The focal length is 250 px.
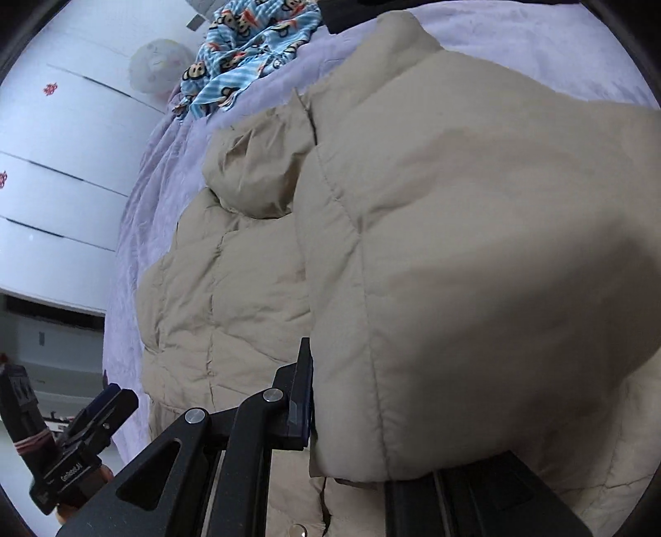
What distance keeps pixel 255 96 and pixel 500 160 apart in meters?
0.345

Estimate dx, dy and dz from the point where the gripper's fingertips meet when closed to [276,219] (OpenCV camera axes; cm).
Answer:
(-3.4, -7.9, 4.0)

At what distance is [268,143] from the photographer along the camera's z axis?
0.155 metres

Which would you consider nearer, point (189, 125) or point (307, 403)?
point (307, 403)

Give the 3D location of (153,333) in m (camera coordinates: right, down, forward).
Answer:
(-0.188, 0.058, 0.233)

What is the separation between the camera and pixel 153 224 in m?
0.452

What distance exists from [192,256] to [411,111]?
0.649 feet

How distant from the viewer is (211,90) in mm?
336

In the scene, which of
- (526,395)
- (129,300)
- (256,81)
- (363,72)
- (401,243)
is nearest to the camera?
(526,395)

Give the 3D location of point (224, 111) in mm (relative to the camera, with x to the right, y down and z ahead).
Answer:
(-169, -288, 336)

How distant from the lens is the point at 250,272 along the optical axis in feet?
0.512

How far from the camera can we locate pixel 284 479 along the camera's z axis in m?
0.122

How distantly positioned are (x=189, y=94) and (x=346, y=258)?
2.024 feet

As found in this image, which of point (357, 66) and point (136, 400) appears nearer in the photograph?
point (357, 66)

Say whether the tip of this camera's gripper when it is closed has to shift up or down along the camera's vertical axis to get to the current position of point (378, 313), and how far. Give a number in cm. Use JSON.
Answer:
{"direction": "up", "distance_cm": 2.8}

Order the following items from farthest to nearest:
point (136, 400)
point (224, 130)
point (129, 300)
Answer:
point (129, 300)
point (224, 130)
point (136, 400)

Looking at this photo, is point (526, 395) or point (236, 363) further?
point (236, 363)

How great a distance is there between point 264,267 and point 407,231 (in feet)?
0.344

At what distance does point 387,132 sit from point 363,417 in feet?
0.303

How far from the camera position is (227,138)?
0.187m

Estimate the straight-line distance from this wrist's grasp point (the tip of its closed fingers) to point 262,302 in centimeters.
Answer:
4.6

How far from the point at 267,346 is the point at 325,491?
9.3cm

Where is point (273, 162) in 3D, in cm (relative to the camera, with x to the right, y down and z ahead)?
(-3.3, -7.9, 15.3)

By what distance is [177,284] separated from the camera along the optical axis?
0.198 m

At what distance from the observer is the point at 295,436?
64 mm

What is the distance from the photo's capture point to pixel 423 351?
0.173 ft

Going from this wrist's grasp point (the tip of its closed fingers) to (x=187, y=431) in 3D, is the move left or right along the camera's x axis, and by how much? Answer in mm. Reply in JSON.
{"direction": "left", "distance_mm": 42}
